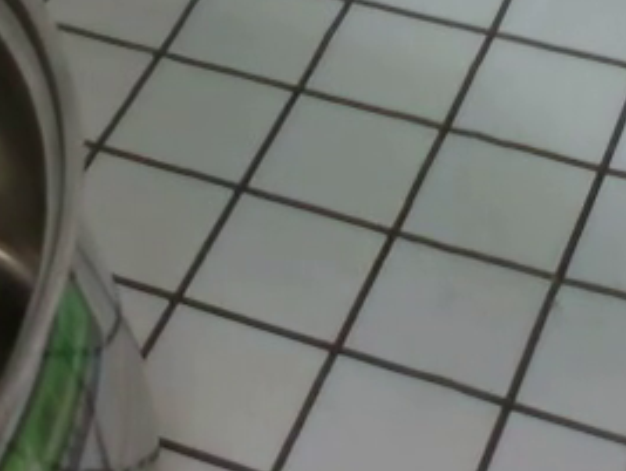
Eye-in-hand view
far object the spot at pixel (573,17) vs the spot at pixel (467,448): the spot at pixel (573,17)
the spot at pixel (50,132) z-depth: 9.9 inches
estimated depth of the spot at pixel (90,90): 17.5 inches
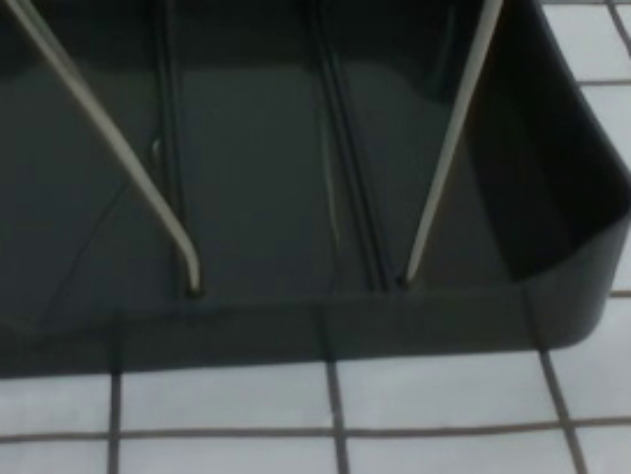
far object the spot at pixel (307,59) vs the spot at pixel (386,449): the spot at pixel (307,59)
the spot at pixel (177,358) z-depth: 12.1 inches
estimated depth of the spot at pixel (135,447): 11.7 inches
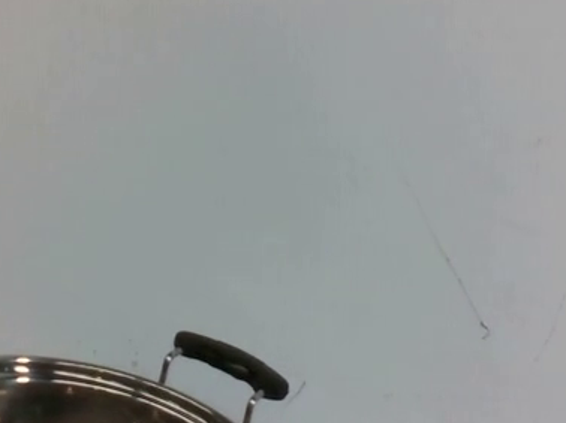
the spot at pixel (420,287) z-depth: 23.0 inches
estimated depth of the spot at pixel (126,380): 19.8 inches
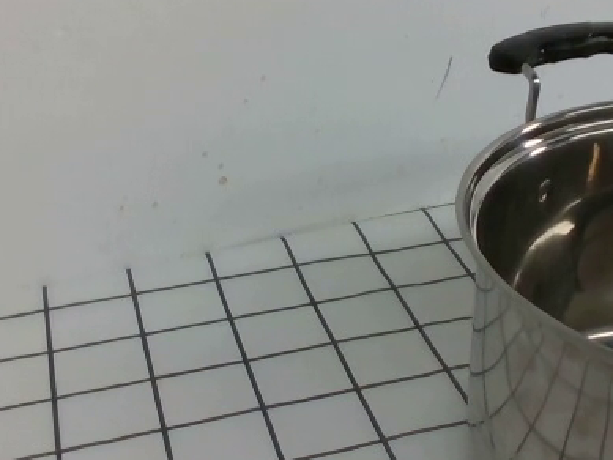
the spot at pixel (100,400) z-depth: 18.7 inches
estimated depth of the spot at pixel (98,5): 19.5 inches
